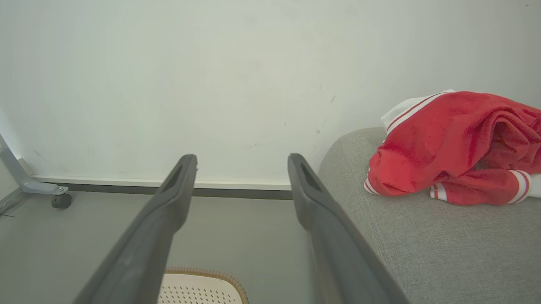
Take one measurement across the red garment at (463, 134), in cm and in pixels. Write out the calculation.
Physical size ≈ 13.1 cm
Opposite edges: (455, 203), (469, 92)
Apparent size = √((469 − 455)² + (203 − 92)²) = 112 px
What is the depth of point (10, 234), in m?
0.750
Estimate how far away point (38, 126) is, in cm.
78.9
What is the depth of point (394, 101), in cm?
56.3
